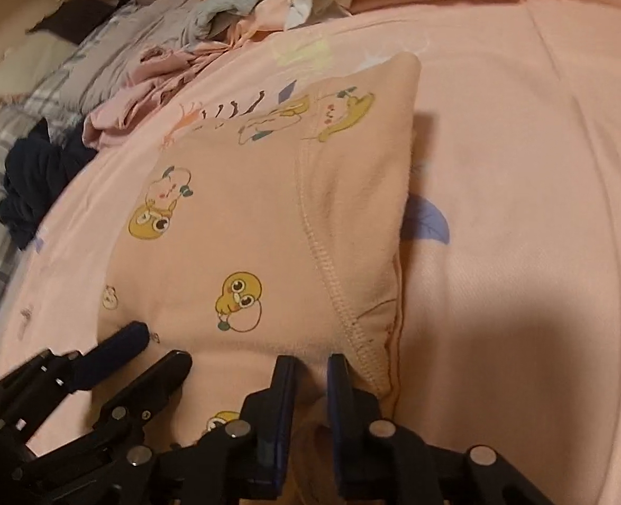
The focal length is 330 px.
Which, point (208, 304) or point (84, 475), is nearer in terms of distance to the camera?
point (84, 475)

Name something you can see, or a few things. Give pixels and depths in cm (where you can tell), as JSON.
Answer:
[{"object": "garment", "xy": [237, 235], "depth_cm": 13.9}, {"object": "dark blue cloth", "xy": [36, 188]}]

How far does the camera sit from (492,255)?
0.359ft

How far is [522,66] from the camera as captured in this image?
0.153 meters

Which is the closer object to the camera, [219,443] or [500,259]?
[219,443]

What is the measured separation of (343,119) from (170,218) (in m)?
0.103

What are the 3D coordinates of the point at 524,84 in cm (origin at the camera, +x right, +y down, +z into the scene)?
(12.7, -10.6, 14.5)

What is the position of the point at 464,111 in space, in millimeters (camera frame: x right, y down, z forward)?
(83, -79, 152)

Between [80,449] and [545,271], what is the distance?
191 mm

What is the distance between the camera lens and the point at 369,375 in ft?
0.340

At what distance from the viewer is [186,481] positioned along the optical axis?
0.175ft

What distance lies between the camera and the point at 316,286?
115mm

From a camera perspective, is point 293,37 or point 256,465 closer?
point 256,465

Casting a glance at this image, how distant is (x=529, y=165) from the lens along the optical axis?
0.121 meters

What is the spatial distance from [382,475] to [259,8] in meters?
0.493

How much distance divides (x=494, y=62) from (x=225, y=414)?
0.839 ft

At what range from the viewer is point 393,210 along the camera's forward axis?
0.113 meters

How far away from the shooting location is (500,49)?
6.66 inches
